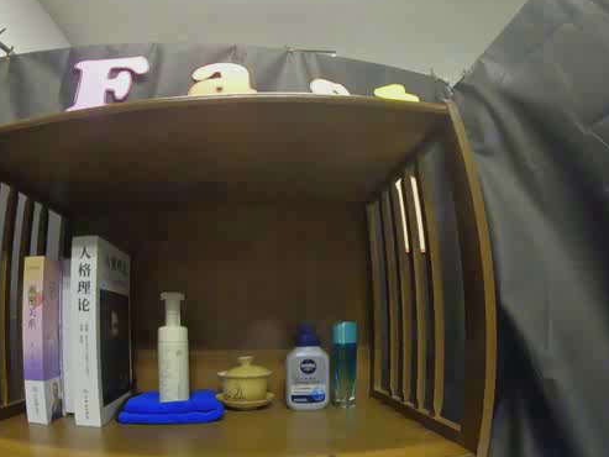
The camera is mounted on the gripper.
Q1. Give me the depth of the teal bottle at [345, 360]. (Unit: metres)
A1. 0.545 m

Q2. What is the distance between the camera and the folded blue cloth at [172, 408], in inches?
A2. 16.7 in

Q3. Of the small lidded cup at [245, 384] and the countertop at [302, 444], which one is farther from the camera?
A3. the small lidded cup

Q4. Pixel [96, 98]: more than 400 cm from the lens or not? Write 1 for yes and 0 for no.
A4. 0

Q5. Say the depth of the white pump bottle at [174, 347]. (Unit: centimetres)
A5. 50.3 cm

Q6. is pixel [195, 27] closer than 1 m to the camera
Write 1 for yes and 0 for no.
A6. 0

